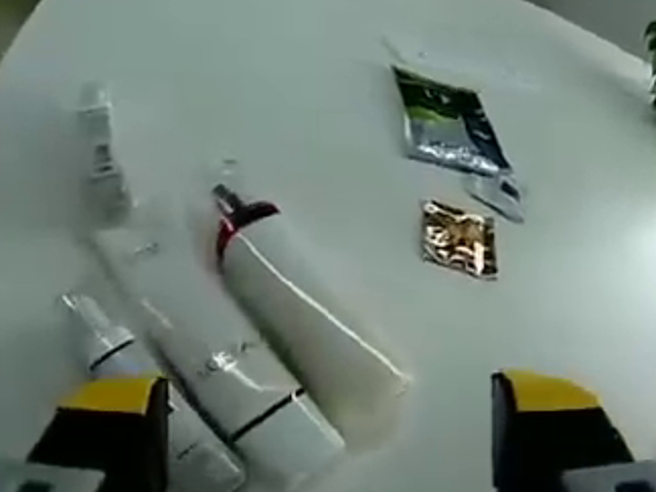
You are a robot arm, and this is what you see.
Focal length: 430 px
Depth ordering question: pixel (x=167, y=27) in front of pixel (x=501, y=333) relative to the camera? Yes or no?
no
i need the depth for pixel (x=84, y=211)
approximately 240 millimeters
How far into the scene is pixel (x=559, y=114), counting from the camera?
approximately 552 millimeters
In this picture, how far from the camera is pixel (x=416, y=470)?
approximately 211 millimeters
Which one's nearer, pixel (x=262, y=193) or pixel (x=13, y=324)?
pixel (x=13, y=324)
